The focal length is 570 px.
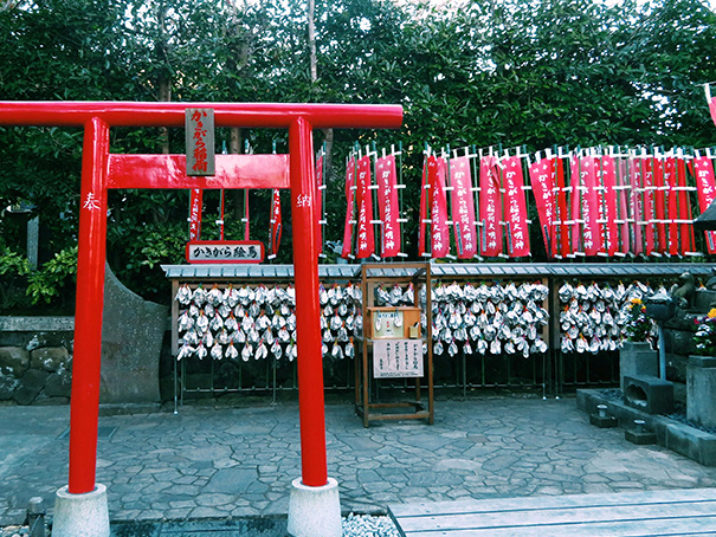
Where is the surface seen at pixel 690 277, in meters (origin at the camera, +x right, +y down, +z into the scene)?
(4.65, 0.11, 8.48)

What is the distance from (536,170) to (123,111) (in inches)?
263

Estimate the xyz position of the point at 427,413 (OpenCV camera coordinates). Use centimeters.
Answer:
(95, 201, 820)

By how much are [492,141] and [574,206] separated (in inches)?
106

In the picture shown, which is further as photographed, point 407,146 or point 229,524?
point 407,146

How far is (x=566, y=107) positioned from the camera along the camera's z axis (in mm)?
11616

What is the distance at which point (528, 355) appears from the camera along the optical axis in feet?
32.7

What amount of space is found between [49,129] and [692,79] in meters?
12.6

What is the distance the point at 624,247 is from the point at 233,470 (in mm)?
7061

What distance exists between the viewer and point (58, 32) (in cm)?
969

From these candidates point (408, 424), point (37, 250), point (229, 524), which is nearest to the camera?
point (229, 524)

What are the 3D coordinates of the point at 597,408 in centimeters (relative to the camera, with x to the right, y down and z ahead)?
(336, 197, 851)

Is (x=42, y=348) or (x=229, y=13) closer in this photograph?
(x=42, y=348)

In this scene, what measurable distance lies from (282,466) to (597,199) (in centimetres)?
637

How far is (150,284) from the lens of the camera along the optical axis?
10.3 metres

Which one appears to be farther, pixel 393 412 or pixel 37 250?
pixel 37 250

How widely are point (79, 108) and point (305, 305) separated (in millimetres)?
2464

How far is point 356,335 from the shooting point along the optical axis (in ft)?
27.8

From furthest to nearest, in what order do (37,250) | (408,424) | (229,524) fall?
(37,250) > (408,424) > (229,524)

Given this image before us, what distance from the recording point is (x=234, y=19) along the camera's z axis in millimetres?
10861

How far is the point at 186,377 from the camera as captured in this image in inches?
367

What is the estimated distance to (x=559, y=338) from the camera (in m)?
9.65

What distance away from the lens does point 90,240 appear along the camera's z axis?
4.41 meters
